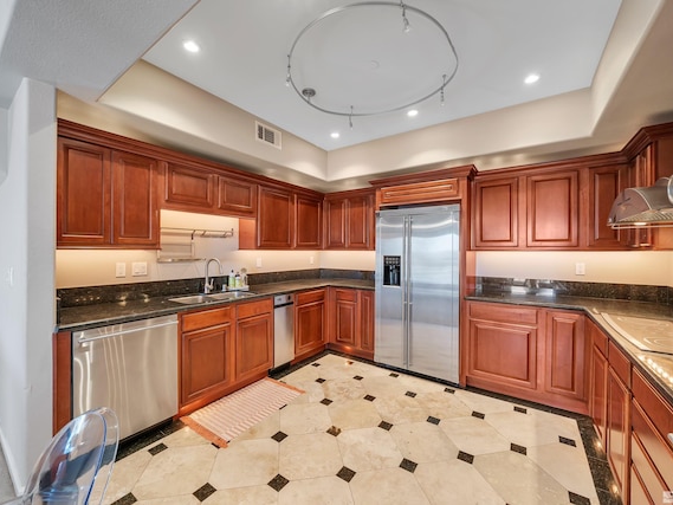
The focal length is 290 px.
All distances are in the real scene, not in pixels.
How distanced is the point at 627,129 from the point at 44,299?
14.4ft

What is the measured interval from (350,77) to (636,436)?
285cm

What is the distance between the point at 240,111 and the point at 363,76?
1.35 meters

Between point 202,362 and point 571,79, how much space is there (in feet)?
12.9

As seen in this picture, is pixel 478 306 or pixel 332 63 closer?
pixel 332 63

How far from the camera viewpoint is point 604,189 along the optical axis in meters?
2.73

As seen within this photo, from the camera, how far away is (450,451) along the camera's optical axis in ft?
6.77

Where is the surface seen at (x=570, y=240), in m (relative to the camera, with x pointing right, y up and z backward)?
(2.28, 0.11, -2.87)

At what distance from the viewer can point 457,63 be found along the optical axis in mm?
2220

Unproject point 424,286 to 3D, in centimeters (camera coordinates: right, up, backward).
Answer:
(97, -38, -324)

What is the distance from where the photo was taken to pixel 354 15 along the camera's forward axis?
5.89ft

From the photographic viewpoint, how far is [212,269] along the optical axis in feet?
11.0

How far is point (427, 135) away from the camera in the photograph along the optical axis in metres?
3.40

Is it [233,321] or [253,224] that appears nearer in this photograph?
[233,321]

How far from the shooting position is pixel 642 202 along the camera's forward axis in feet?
5.17

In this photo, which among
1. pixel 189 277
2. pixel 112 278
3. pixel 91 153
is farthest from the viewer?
pixel 189 277

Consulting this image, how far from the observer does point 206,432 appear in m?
2.25

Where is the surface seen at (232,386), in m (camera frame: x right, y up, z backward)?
(-1.01, -1.29, -2.79)

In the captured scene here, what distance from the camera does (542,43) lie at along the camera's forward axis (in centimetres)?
203

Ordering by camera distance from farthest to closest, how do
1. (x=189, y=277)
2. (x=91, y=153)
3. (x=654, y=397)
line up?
1. (x=189, y=277)
2. (x=91, y=153)
3. (x=654, y=397)

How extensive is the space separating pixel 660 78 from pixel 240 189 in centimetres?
335

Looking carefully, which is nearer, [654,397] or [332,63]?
[654,397]

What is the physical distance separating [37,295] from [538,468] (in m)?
3.29
